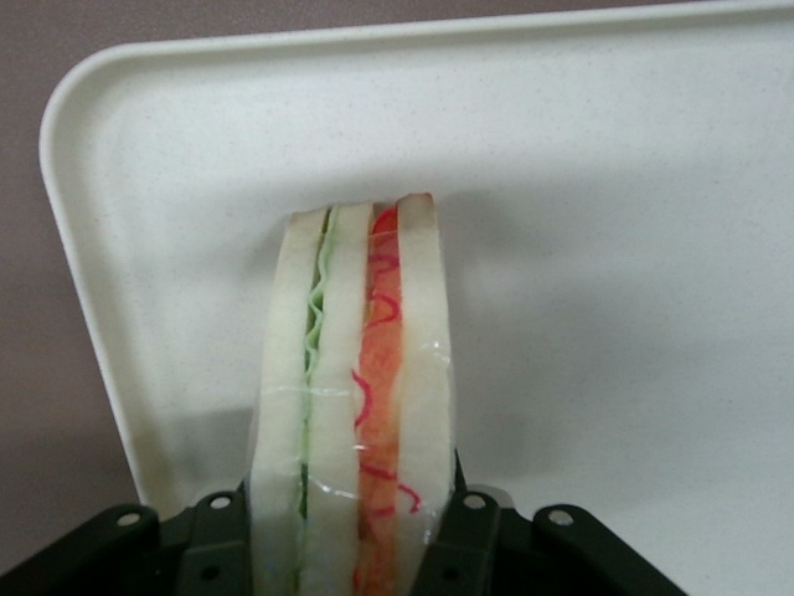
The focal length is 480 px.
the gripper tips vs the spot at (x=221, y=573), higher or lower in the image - Higher.
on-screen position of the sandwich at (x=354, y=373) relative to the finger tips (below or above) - Above.
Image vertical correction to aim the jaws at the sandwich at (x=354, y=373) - Up.
